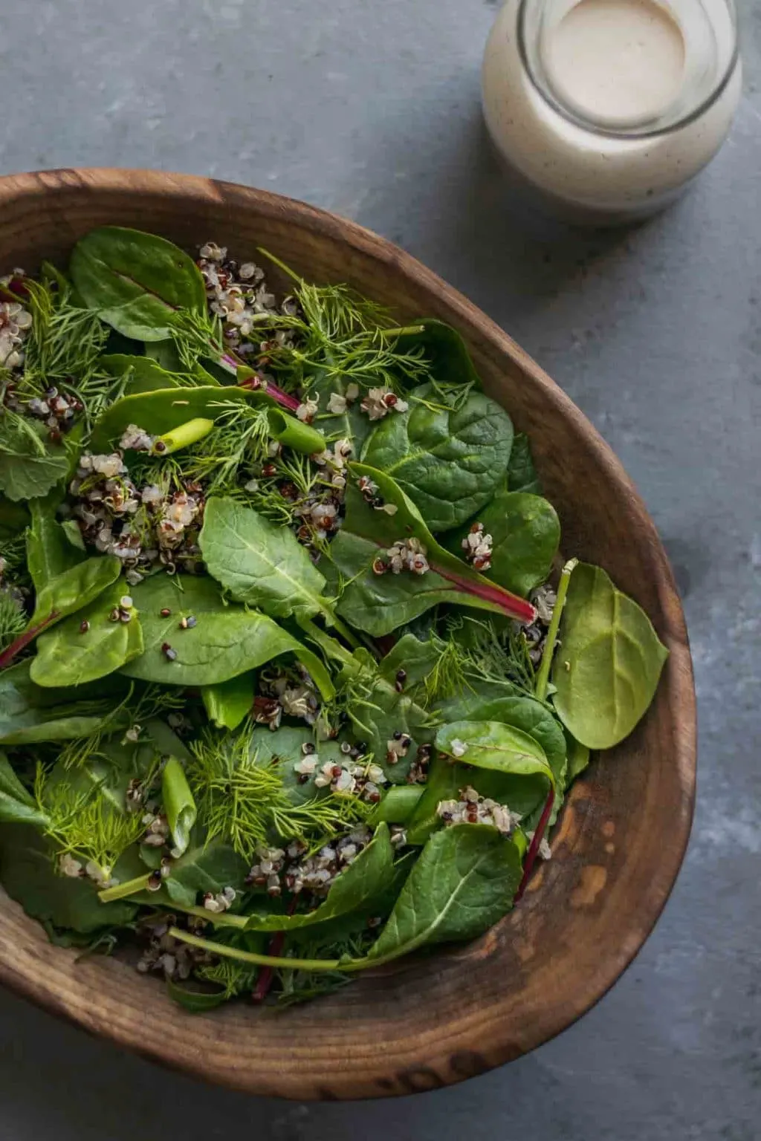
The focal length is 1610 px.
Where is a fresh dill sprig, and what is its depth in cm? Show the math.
Pixel: (258, 798)
Edges: (187, 768), (340, 832)
Span in pixels = √((340 − 187)² + (832 − 768)²) = 166 px
Actual span ≈ 4.9 cm
Distance = focal length × actual span / span in pixels = 1610 × 4.9 / 166 = 47.5 cm
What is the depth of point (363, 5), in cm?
54.6
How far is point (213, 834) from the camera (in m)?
0.474
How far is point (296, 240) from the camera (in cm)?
48.4
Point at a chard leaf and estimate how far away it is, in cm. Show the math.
Pixel: (210, 636)
Edges: (142, 617), (328, 674)
Span in pixels = √((328 − 142)² + (674 − 617)²) = 195 px
Actual span ≈ 5.7 cm
Distance = focal length × actual span / span in pixels = 1610 × 5.7 / 195 = 47.1 cm
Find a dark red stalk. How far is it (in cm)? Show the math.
Pixel: (535, 844)
Edges: (516, 902), (554, 789)
Span in pixels = √((554 − 516)² + (902 − 789)²) = 119 px
Actual span ≈ 3.7 cm
Distance = focal length × actual span / span in pixels = 1610 × 3.7 / 119 = 50.1 cm
